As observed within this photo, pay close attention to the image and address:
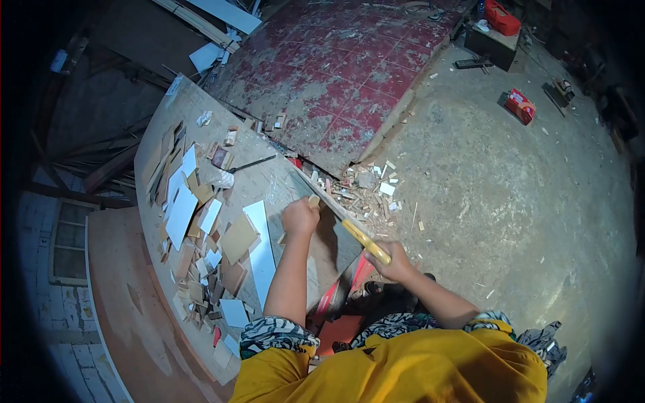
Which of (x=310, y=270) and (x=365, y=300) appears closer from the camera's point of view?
(x=310, y=270)

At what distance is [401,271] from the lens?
15.38 inches

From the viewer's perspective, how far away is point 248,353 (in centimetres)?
23.9

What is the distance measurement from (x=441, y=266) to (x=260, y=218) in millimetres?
1046

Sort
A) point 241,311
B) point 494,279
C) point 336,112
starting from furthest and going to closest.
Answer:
point 336,112
point 494,279
point 241,311

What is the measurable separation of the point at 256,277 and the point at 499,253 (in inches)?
53.30

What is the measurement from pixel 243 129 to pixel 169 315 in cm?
146.1

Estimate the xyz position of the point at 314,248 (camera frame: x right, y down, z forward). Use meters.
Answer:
(-0.058, 0.120, 0.611)

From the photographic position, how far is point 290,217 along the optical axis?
48.2cm

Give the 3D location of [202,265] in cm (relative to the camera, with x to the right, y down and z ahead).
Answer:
(-56.9, 24.4, 73.8)

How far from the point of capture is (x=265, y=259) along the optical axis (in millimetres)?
653

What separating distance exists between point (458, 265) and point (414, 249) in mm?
304

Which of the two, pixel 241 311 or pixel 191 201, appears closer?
pixel 241 311

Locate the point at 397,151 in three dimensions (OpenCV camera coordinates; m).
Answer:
(0.410, -0.368, 1.265)

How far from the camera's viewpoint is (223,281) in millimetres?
695

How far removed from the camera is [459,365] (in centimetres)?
16.7

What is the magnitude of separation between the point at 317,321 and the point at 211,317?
53.6cm

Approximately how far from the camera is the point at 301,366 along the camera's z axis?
246 mm

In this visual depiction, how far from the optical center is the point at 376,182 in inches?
50.17

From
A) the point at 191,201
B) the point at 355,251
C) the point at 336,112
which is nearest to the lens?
the point at 355,251

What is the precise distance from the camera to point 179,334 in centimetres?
97.3

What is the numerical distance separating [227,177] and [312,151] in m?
0.736

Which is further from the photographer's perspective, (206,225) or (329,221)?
(206,225)
